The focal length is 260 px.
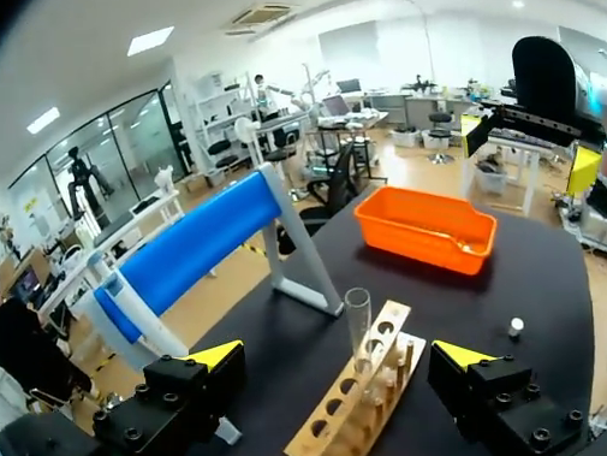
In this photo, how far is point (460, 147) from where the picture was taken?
317.0 cm

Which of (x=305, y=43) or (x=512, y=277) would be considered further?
(x=305, y=43)

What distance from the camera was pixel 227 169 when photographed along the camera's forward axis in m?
4.38

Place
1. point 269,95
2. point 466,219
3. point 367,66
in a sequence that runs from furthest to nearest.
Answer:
1. point 367,66
2. point 269,95
3. point 466,219

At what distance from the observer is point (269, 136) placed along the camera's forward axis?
9.907 feet

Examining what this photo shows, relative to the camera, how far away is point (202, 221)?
28.4 centimetres

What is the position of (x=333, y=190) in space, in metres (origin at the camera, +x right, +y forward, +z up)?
(0.127, 1.089, 0.161)

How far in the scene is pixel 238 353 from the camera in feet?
0.31

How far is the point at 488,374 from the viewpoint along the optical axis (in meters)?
0.05

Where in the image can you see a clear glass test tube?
[358, 318]

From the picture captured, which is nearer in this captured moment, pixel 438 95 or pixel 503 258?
pixel 503 258

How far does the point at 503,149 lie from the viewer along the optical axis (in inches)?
94.57

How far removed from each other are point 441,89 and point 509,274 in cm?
436.1

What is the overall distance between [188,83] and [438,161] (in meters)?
4.28

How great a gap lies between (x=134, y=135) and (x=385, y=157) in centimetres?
497.8

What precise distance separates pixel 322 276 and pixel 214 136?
4.50 m

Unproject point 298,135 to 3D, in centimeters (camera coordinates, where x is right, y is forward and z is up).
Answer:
(-6.4, 242.3, 92.0)

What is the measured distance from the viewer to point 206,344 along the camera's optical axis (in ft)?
1.45
